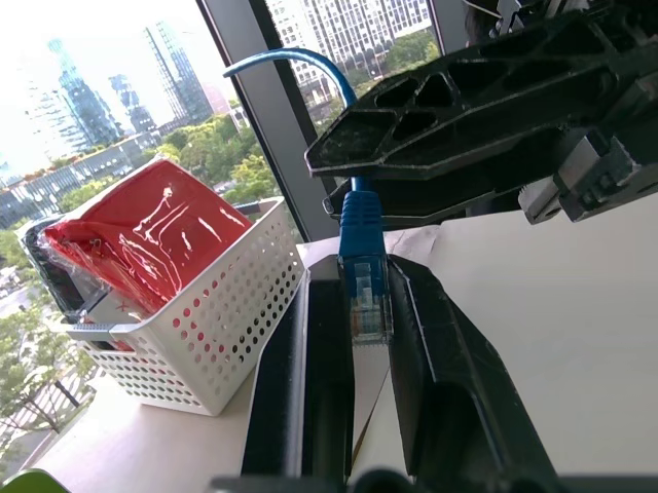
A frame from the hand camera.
closer one? the spot at pixel (155,420) / the spot at pixel (611,180) -> the spot at pixel (611,180)
Which one is more in the foreground, the spot at pixel (346,342) or the spot at pixel (135,265)? -> the spot at pixel (346,342)
Estimate depth: the spot at pixel (300,291). -> ~8 centimetres
Less than 7 centimetres from the camera: is that where the spot at pixel (351,187) is? -> no
What's the camera's distance to the spot at pixel (129,306)? -> ~37 centimetres
How far apart, point to point, are the spot at pixel (300,291) and the spot at pixel (351,187)? -> ~4 centimetres
Distance from the spot at pixel (611,180) to the spot at pixel (129,306)? -> ~38 centimetres
